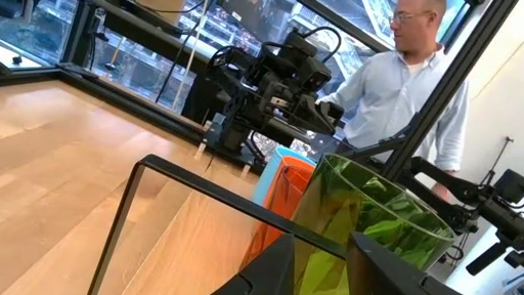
Question: If I wanted my jaws lined up with the green tumbler, how far would I slide sideways? (Unit: cm) Round it.
Answer: right 2 centimetres

Question: After a 8.2 centimetres push forward along its pointing axis, is the end effector still shy of the green tumbler?
Answer: no

